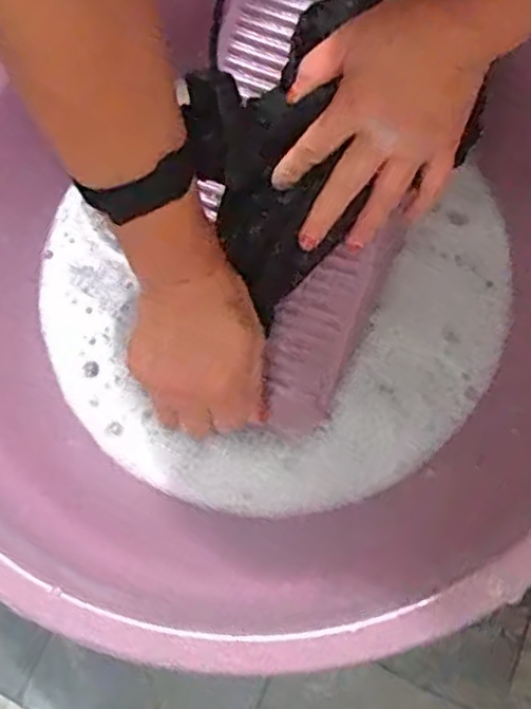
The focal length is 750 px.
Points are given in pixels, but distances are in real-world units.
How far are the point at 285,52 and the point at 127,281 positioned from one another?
0.681 feet

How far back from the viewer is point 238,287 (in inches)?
18.94

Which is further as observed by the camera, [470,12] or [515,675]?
[515,675]

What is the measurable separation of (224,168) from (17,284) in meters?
0.18

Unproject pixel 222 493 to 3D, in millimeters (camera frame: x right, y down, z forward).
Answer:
(-29, 87, 520)

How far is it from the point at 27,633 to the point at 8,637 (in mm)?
14

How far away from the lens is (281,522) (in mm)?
502

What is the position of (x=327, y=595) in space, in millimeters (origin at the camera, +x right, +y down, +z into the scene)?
(32, 118, 406)

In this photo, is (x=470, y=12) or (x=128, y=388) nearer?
(x=470, y=12)

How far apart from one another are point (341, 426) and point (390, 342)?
70mm

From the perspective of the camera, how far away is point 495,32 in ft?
1.27

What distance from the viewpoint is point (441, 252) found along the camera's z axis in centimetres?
55.3

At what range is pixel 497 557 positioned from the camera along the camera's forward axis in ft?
1.23

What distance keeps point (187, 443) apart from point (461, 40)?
319 millimetres

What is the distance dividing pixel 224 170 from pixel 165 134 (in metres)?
0.10

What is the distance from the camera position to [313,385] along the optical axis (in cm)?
52.7

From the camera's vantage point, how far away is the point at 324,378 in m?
0.53

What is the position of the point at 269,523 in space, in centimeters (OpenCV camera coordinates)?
(0.3, 10.2, 49.9)

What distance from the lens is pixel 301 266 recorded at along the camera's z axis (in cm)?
50.9

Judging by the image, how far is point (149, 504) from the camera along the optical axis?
50.3 centimetres
